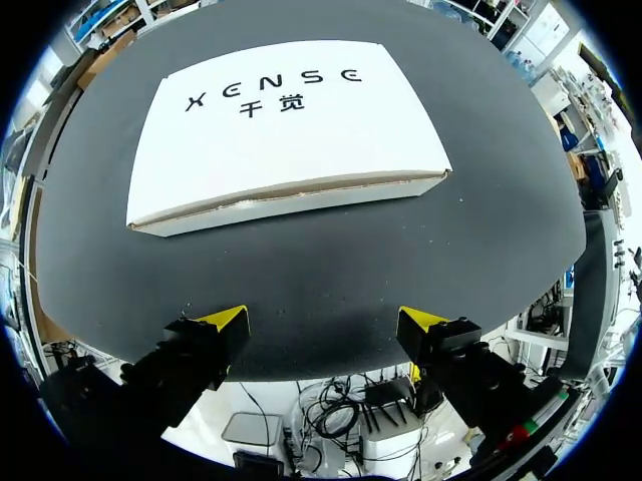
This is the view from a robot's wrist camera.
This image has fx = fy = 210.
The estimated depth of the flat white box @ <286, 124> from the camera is 100 millimetres.
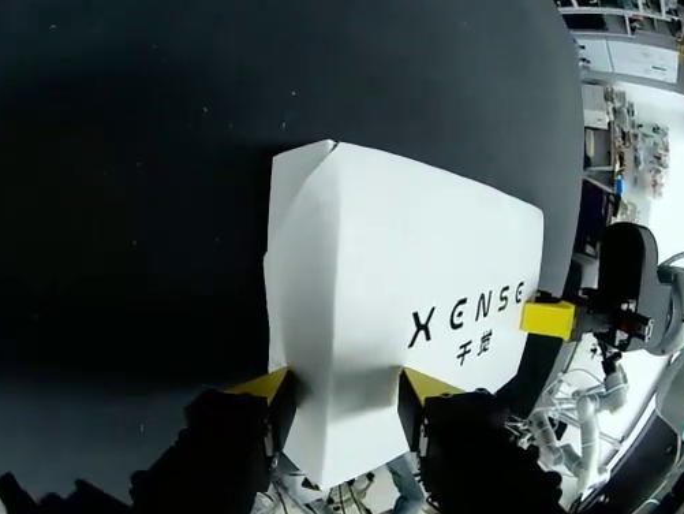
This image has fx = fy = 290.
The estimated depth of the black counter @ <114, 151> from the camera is 70 millimetres.
